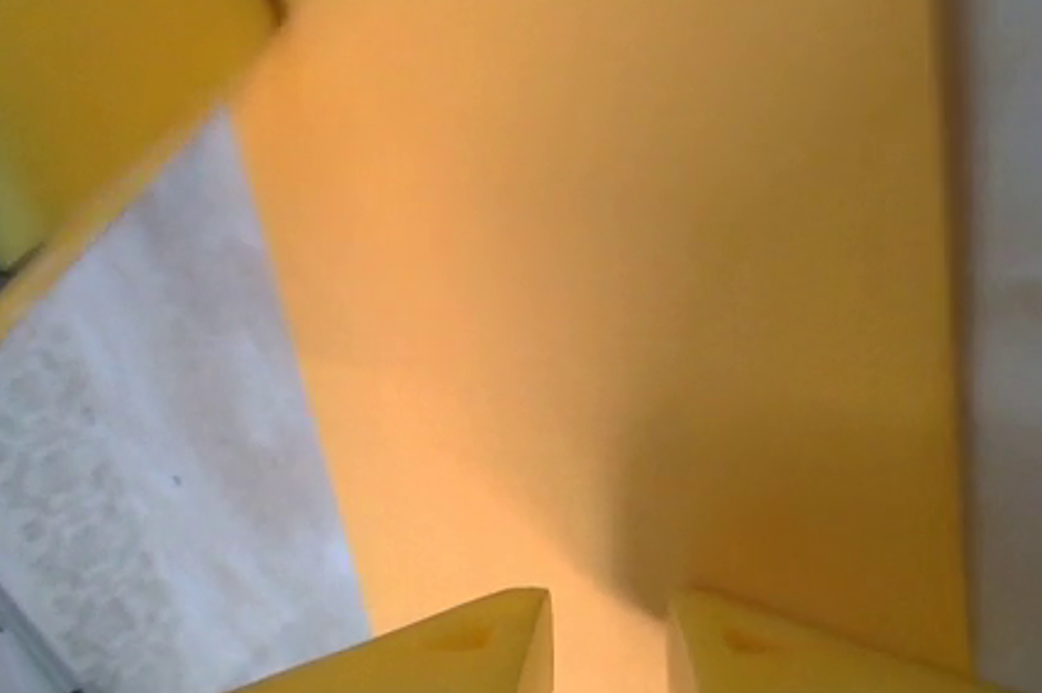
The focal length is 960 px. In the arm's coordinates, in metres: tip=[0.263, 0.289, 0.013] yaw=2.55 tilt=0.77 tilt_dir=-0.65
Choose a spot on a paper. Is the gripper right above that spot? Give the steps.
Paper: at (613, 164)
Where the gripper would land: (643, 615)
Offset right in the image ≈ -0.002 m
Offset up in the image ≈ 0.046 m
Image right, in the arm's axes = (cos(yaw), sin(yaw)) = (cos(2.55), sin(2.55)) = (-0.830, 0.558)
Image up, in the arm's axes = (-sin(yaw), cos(yaw)) = (-0.558, -0.830)
Move = offset right × image right + offset up × image up = -0.002 × (-0.830, 0.558) + 0.046 × (-0.558, -0.830) = (-0.024, -0.039) m
New position = tip + move = (0.263, 0.289) + (-0.024, -0.039) = (0.239, 0.250) m
Length of the move = √((-0.024)² + (-0.039)²) = 0.046 m
Lined up (within 0.02 m)? 0.046 ≥ 0.02, so no
